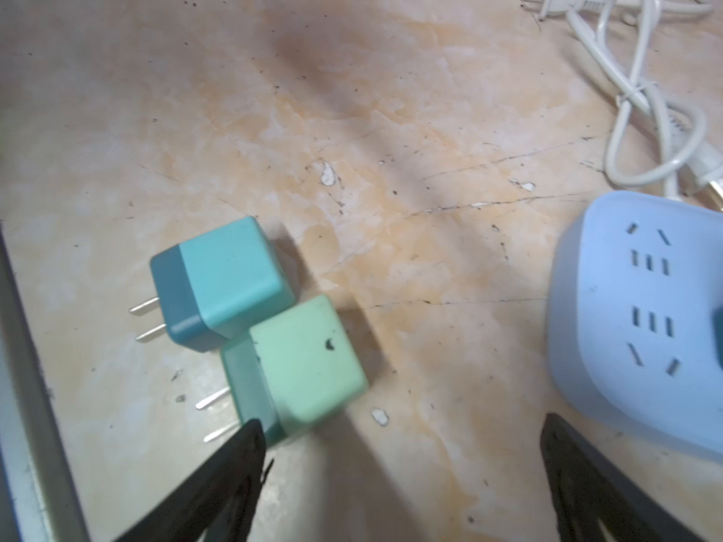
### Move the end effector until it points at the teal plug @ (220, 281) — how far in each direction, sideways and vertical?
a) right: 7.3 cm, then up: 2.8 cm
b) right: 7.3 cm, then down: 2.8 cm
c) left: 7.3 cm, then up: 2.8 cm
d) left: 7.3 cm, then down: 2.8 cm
c

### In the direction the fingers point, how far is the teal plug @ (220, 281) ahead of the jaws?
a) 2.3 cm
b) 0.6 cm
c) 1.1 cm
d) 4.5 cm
d

